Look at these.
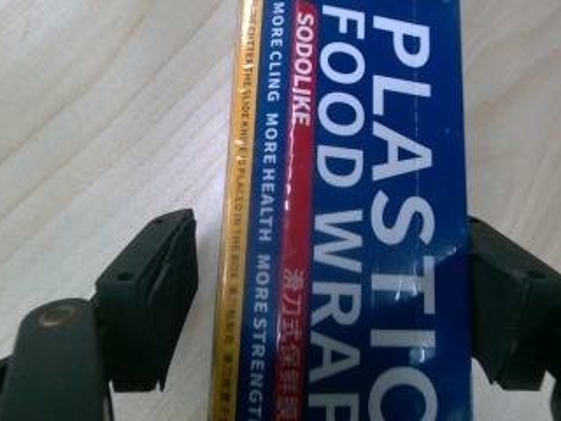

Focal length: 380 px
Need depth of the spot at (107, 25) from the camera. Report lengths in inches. 5.0
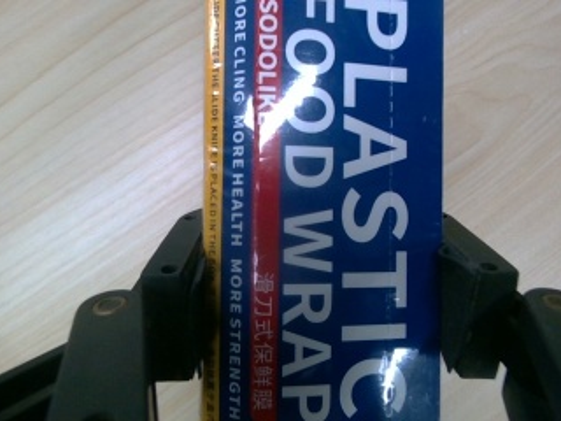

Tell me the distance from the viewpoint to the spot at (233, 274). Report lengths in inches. 3.1
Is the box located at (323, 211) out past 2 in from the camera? yes
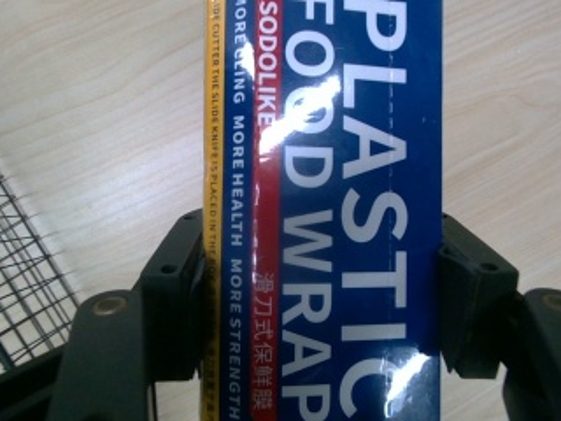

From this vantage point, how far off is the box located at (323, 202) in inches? 3.2
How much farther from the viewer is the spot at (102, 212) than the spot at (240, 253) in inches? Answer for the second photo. 3.6
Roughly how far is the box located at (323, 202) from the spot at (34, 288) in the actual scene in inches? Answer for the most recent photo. 8.4
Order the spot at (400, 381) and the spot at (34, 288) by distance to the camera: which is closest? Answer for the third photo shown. spot at (400, 381)
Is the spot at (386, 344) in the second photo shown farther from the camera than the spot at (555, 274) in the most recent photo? no
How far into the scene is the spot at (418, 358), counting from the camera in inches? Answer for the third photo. 3.3
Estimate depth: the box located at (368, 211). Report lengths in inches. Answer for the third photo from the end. 3.4
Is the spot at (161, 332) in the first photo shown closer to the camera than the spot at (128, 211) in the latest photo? yes
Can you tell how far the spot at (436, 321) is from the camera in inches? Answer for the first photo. 2.9
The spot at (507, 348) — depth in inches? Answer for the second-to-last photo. 2.9
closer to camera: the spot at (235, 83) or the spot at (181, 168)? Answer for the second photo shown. spot at (235, 83)
